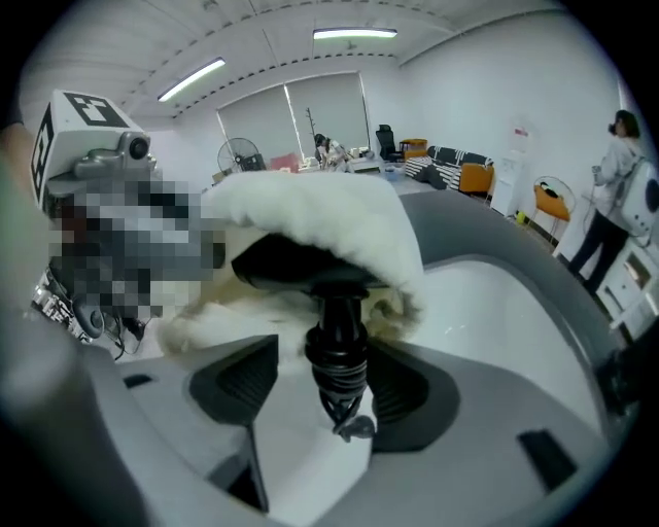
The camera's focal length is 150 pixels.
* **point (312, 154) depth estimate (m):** 3.30
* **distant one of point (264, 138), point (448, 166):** point (264, 138)
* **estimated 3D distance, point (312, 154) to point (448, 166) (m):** 2.89
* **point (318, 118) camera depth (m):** 2.75
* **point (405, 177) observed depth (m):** 2.73
